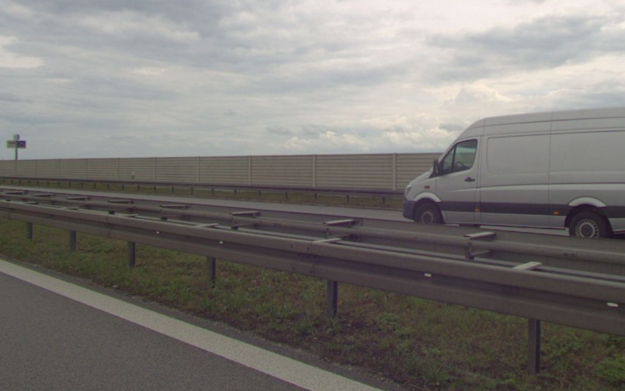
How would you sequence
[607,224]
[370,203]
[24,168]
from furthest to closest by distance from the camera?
[24,168]
[370,203]
[607,224]

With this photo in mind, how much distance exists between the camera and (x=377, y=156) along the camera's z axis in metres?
25.9

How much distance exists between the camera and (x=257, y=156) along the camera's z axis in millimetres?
31825

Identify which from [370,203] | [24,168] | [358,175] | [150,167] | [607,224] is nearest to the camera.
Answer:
[607,224]

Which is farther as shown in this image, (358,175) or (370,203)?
(358,175)

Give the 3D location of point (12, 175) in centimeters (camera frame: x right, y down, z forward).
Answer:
(-2819, -198, 5788)

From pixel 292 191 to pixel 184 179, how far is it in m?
12.1

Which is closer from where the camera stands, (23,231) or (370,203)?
(23,231)

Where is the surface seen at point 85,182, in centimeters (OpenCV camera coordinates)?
(-1578, -95, 4242)

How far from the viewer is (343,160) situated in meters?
27.4

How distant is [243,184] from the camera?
2984cm

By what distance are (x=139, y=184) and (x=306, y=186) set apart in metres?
14.8

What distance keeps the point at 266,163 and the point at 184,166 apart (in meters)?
7.96

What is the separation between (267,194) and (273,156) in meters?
2.22

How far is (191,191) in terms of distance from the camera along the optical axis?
34.3m

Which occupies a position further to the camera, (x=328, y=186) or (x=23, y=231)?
(x=328, y=186)

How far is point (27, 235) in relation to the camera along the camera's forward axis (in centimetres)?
1131

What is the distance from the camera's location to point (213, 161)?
3472 centimetres

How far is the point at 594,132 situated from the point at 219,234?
303 inches

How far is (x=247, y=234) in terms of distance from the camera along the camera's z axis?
41.1 ft

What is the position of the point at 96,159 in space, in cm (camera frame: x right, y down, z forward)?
(-1609, -271, 4524)

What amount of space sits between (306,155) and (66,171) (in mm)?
27921

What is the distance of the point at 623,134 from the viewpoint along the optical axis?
9.96 metres
